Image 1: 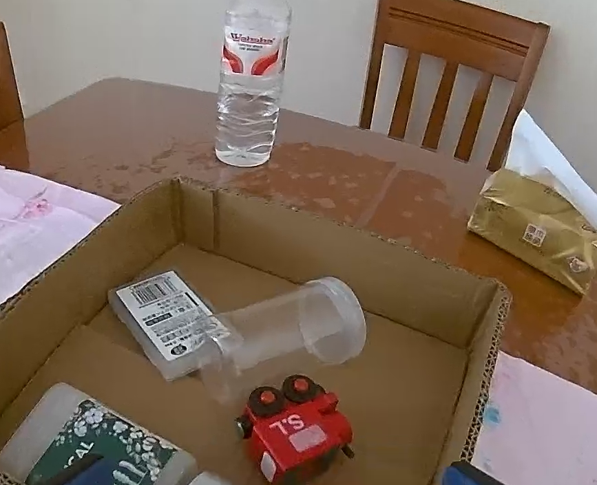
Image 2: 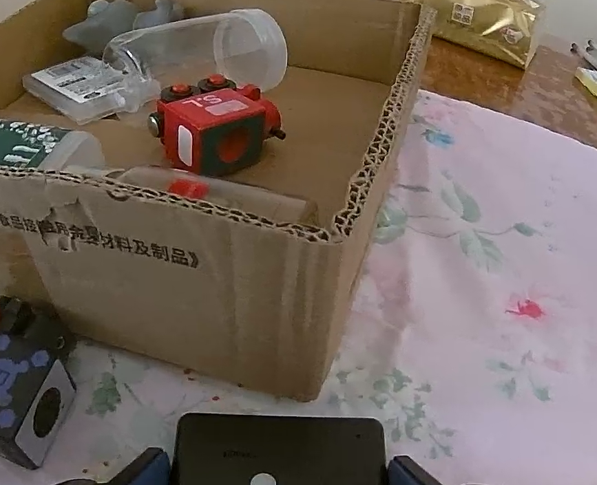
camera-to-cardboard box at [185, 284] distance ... 13.7 cm.
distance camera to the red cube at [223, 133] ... 21.3 cm.
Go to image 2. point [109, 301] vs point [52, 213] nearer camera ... Point [52, 213].
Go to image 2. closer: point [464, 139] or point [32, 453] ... Point [32, 453].
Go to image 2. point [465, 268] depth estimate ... 22.4 cm.
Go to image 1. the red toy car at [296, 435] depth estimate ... 23.3 cm.
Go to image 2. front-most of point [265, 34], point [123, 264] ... Point [123, 264].
